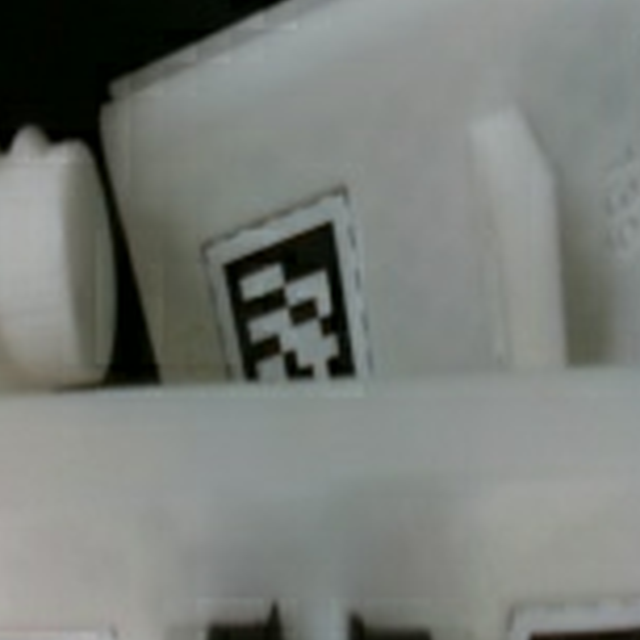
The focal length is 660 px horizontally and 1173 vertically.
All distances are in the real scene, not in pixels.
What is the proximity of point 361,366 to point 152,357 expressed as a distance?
39 mm

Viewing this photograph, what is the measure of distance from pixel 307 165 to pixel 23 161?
0.045m

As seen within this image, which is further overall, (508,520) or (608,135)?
(608,135)

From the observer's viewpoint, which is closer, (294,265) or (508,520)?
(508,520)

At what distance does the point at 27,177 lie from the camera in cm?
8.9

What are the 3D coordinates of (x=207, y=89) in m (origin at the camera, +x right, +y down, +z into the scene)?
(-0.019, -0.021, 0.107)

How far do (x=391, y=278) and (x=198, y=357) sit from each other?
3.6cm

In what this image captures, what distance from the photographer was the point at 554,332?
0.100 metres

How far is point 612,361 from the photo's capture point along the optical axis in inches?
4.80

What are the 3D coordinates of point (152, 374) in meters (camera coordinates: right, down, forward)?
(-0.032, 0.006, 0.123)

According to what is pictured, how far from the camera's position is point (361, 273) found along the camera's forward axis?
11.6cm

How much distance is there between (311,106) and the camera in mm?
109

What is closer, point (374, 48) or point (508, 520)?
point (508, 520)

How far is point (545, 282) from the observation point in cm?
9.8

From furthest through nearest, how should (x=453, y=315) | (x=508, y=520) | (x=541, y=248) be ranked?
1. (x=453, y=315)
2. (x=541, y=248)
3. (x=508, y=520)

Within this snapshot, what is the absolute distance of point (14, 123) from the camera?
118mm

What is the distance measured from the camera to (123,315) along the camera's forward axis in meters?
0.119

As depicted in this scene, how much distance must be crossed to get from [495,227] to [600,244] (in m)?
0.026

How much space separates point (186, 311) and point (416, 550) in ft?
0.194

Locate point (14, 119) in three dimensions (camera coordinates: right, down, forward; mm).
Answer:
(-56, -21, 118)

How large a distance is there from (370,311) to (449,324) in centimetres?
1.4

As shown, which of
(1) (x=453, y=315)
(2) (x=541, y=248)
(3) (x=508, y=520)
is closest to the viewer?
(3) (x=508, y=520)

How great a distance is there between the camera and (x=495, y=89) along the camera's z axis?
0.357 ft
